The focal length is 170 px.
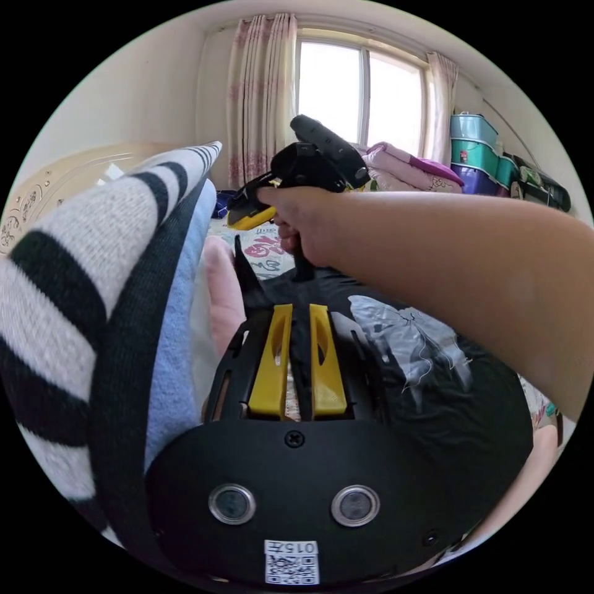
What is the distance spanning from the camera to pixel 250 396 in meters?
0.07

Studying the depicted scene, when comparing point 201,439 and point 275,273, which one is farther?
point 275,273

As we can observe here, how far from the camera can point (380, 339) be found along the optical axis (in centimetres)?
34.8

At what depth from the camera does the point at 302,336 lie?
368mm

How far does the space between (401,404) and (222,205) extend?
4.797 feet

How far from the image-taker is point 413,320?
0.38 m

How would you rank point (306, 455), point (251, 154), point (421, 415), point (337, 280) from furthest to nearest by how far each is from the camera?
point (251, 154)
point (337, 280)
point (421, 415)
point (306, 455)

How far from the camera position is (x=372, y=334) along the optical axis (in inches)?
14.12

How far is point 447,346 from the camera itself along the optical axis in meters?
0.32

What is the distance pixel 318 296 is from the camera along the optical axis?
1.476 feet

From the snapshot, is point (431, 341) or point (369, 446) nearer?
point (369, 446)

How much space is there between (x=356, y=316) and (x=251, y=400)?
0.37 metres

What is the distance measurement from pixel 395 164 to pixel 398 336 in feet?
4.37

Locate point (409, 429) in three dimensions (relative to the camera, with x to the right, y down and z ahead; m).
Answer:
(0.183, 0.209, 0.206)

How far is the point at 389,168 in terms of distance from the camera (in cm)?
95.5

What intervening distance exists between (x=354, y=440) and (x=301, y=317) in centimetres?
36.6

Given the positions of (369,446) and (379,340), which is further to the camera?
(379,340)

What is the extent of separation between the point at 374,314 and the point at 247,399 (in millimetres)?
396

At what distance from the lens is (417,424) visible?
209 millimetres

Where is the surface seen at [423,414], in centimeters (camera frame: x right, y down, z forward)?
(21.9, 19.5, 22.1)

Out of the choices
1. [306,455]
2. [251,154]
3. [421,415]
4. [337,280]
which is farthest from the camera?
[251,154]

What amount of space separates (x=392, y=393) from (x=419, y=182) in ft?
4.98

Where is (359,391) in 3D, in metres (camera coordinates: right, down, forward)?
(0.026, 0.038, 0.066)
